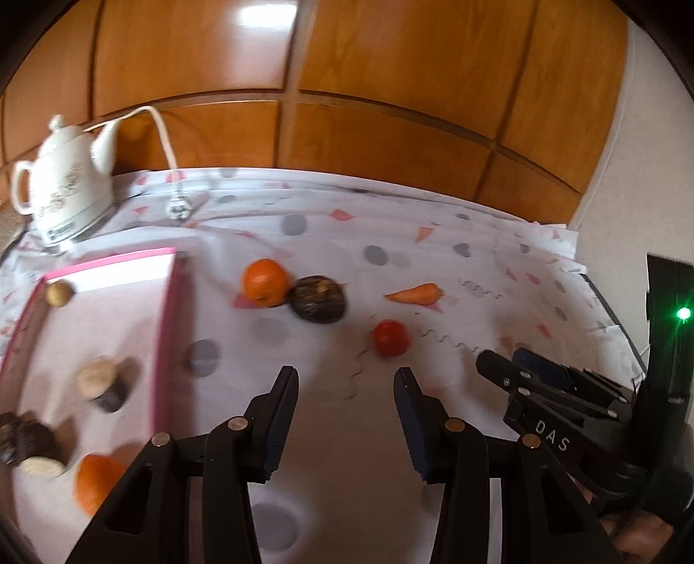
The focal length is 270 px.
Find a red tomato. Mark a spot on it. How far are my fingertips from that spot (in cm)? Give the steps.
Where the fingertips would meet: pixel (343, 372), depth ~ 13.1 cm
Red tomato: pixel (391, 337), depth ~ 19.6 cm
Ahead = object depth - fingertip depth = 19.6 - 13.1 = 6.5 cm
Right of the fingertips ~ 3.5 cm
Down from the fingertips ~ -0.9 cm
Total distance = sqrt(ahead**2 + right**2 + down**2) = sqrt(6.5**2 + 3.5**2 + (-0.9)**2) = 7.4 cm
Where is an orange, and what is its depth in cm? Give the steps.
Position in the image: (263, 280)
Opposite edges: (265, 258), (265, 307)
Apparent size = 307 - 258 = 49 px
Physical size ~ 3.8 cm
Depth = focal length * physical size / apparent size = 270 * 3.8 / 49 = 20.9 cm
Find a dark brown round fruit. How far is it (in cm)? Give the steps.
Position in the image: (316, 298)
Opposite edges: (287, 299), (345, 299)
Apparent size = 345 - 287 = 58 px
Physical size ~ 4.6 cm
Depth = focal length * physical size / apparent size = 270 * 4.6 / 58 = 21.4 cm
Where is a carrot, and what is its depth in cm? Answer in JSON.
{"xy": [425, 294], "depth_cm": 25.1}
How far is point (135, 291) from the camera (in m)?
0.186
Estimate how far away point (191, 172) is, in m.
0.322
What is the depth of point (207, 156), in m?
0.345
